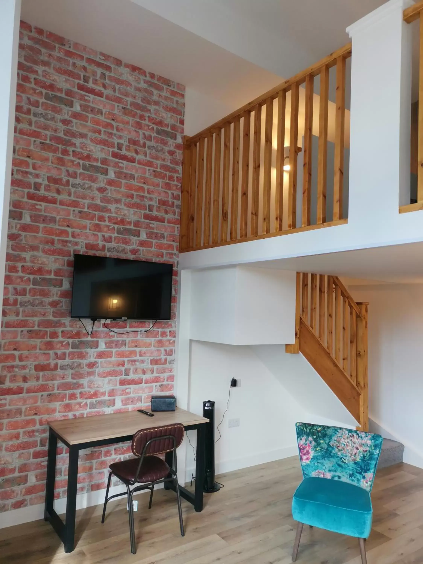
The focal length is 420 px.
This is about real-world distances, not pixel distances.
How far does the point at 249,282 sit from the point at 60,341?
1.57m

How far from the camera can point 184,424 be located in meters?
3.26

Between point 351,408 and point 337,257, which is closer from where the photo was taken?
point 337,257

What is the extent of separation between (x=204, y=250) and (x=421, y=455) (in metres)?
3.48

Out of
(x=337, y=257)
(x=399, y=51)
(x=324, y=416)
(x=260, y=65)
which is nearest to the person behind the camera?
(x=399, y=51)

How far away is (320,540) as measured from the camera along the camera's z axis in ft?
9.96

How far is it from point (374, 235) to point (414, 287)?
313 centimetres

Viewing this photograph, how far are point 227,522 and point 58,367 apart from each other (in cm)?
177

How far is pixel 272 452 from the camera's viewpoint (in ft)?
15.2

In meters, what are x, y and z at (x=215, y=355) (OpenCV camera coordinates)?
(0.04, 0.73, 4.18)

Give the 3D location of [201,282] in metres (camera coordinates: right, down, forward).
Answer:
(-0.09, 0.00, 3.86)

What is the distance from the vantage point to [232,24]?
12.1 ft

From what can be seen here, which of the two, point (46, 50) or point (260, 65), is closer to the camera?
point (46, 50)

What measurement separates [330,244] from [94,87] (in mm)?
2408

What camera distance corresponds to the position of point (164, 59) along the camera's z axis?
12.1 feet

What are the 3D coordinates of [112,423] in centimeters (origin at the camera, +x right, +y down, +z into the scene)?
(-75, 108, 319)

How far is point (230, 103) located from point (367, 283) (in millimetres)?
2732

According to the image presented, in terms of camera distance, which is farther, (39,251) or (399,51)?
(39,251)

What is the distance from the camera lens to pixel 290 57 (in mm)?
4184

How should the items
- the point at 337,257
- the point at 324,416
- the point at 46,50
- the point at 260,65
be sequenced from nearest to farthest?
the point at 337,257, the point at 46,50, the point at 260,65, the point at 324,416

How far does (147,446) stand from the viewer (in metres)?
2.83

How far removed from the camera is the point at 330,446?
3.08 m

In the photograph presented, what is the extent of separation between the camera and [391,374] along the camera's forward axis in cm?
514
